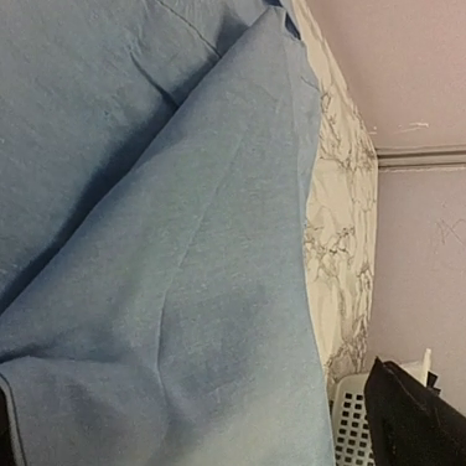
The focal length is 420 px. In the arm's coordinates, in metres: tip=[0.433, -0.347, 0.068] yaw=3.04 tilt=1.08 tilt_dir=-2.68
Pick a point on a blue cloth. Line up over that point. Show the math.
Blue cloth: at (5, 29)
Spot straight below the gripper: (91, 362)
Offset right in the picture ≈ -0.020 m
Offset up in the picture ≈ 0.099 m
Picture right, in the arm's axes = (cos(yaw), sin(yaw)) = (cos(3.04), sin(3.04)) = (-0.995, 0.101)
Picture up, in the arm's axes = (-sin(yaw), cos(yaw)) = (-0.101, -0.995)
Move = offset right · picture right + offset up · picture up = -0.020 · (-0.995, 0.101) + 0.099 · (-0.101, -0.995) = (0.010, -0.101) m
Target = tip + move = (0.433, -0.347) + (0.010, -0.101) = (0.443, -0.448) m
Length of the move = √(0.010² + (-0.101)²) = 0.101 m
Lined up already (within 0.02 m)? 0.101 ≥ 0.02, so no
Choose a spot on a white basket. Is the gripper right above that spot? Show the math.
White basket: at (350, 417)
Spot straight below the gripper: (91, 362)
Offset right in the picture ≈ 0.343 m
Offset up in the picture ≈ -0.194 m
Picture right, in the arm's axes = (cos(yaw), sin(yaw)) = (cos(3.04), sin(3.04)) = (-0.995, 0.101)
Picture up, in the arm's axes = (-sin(yaw), cos(yaw)) = (-0.101, -0.995)
Move = offset right · picture right + offset up · picture up = 0.343 · (-0.995, 0.101) + (-0.194) · (-0.101, -0.995) = (-0.322, 0.228) m
Target = tip + move = (0.433, -0.347) + (-0.322, 0.228) = (0.111, -0.119) m
Length of the move = √((-0.322)² + 0.228²) = 0.395 m
Lined up (within 0.02 m)? 0.395 ≥ 0.02, so no
